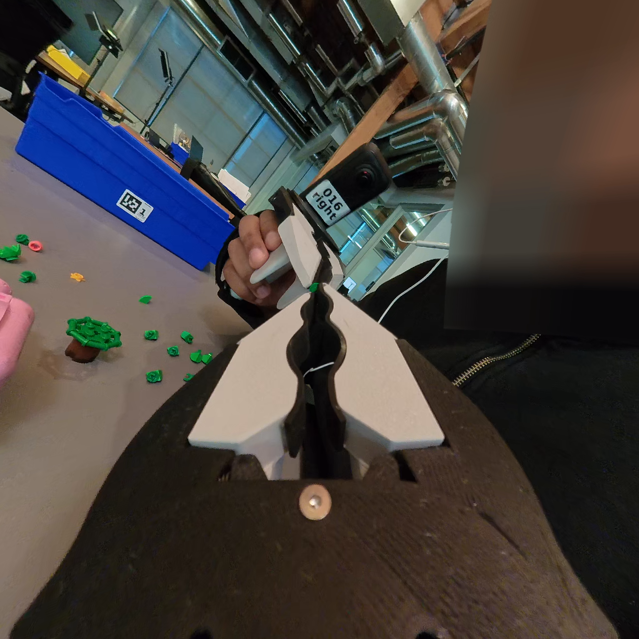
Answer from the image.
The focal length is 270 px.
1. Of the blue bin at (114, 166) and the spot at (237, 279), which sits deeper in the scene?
The blue bin at (114, 166).
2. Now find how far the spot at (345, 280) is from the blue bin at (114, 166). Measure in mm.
About 4118 millimeters.
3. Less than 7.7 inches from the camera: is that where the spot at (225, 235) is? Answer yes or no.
No.
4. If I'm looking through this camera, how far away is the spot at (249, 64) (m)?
About 4.877 meters.
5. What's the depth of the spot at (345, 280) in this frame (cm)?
About 441.1 centimeters.
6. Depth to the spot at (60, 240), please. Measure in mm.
About 261 millimeters.
